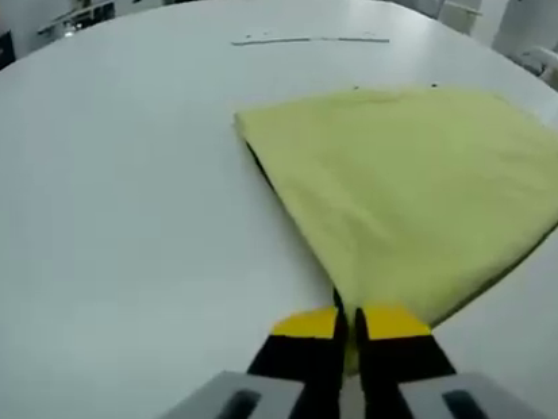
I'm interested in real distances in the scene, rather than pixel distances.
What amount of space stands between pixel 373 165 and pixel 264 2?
0.774 metres

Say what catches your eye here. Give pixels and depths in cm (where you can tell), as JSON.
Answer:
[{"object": "yellow garment", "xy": [422, 188], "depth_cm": 17.4}, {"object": "table", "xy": [77, 208]}, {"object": "thin pale strip", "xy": [314, 39], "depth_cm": 41.8}]

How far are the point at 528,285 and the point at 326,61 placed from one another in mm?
353

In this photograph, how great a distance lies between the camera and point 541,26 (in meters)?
2.306

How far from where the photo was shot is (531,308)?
0.117 m

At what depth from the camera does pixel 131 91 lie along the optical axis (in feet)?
0.985

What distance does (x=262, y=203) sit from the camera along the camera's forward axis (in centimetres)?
18.2

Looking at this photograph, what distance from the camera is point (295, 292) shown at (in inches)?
5.61

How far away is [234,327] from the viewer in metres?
0.131

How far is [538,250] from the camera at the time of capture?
0.465ft

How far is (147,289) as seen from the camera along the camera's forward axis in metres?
0.143

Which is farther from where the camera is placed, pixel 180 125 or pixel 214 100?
pixel 214 100

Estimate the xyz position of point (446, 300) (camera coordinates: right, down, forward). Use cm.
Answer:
(8.3, 4.9, 12.3)

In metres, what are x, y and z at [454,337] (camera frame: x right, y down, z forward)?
(0.086, 0.069, 0.117)

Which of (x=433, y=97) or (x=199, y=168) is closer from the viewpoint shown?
(x=199, y=168)

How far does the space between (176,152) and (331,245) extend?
0.147 meters

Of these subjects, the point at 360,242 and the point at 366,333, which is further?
the point at 360,242

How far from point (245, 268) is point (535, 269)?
0.192 metres
